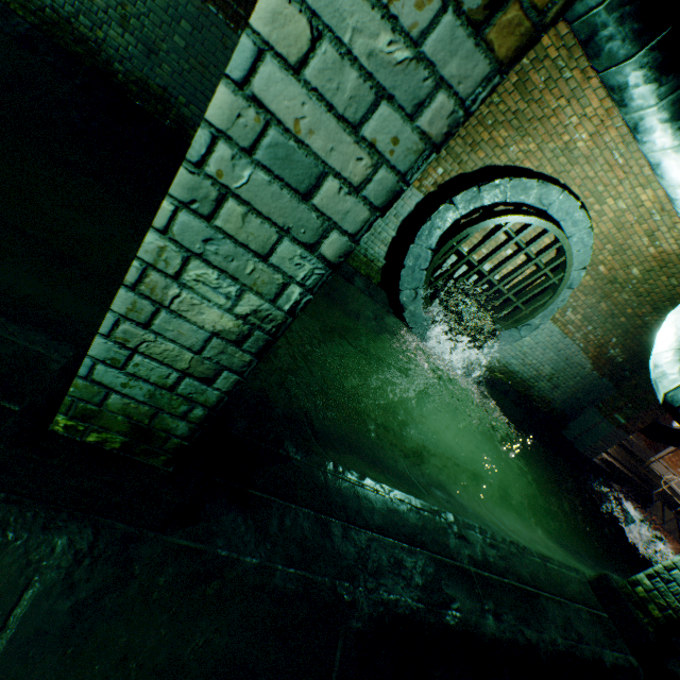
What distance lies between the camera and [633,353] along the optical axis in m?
7.93

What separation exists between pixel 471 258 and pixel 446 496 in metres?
4.11

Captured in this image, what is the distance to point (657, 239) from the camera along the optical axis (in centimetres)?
566

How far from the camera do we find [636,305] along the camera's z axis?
22.8 ft

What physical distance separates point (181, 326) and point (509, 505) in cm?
508

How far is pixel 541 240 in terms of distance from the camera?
5.60 metres

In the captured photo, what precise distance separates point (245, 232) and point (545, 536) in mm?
5527

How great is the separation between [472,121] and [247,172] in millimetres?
5464

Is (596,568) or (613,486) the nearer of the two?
(596,568)

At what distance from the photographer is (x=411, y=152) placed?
78cm

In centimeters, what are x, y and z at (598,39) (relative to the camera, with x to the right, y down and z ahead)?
(210, -243, 276)

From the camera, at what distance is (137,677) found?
1144 mm

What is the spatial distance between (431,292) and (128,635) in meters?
6.35

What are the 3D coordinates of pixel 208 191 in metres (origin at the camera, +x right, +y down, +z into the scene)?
(-0.31, -0.35, 0.79)

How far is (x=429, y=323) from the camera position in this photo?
6.68 meters

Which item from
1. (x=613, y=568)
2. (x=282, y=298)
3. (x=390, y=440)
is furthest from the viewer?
(x=613, y=568)

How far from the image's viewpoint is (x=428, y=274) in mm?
6113

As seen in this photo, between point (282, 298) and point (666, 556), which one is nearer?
point (282, 298)

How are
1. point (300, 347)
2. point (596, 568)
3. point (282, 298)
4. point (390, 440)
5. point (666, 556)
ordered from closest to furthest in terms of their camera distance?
point (282, 298), point (390, 440), point (300, 347), point (596, 568), point (666, 556)

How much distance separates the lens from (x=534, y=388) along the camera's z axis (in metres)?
8.38

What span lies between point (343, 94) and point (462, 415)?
6543 millimetres

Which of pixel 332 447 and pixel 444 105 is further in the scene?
pixel 332 447

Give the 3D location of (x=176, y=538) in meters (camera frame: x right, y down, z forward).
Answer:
(-0.66, 0.80, 1.37)
